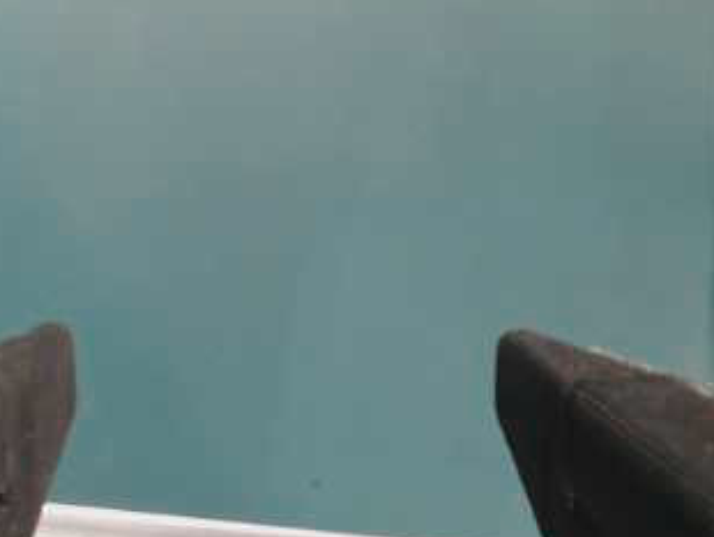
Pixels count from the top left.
the spot at pixel (623, 519) distance from lens (mm): 132
the spot at pixel (547, 379) camera depth (mm): 151
est. distance the spot at pixel (17, 169) to the spot at pixel (623, 519) (mm): 190
sensor-to-spot at pixel (365, 118) distance (mm): 307
